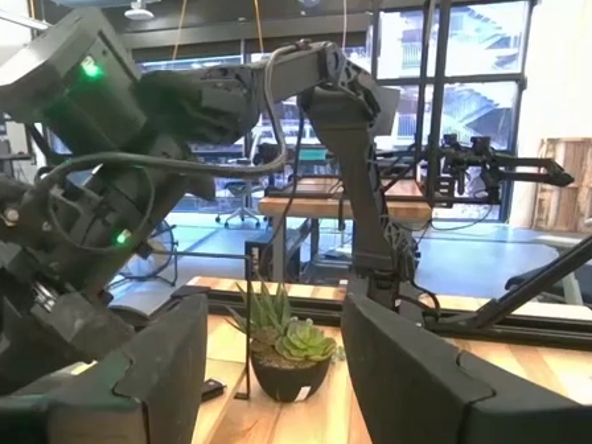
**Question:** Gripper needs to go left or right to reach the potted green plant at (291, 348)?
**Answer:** Right, as far as I can tell.

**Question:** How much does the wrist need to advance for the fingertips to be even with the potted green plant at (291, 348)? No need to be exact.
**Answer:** Approximately 34 centimetres.

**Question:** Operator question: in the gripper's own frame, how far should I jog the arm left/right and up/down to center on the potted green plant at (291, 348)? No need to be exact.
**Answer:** Move 5 centimetres to the right and 24 centimetres down.

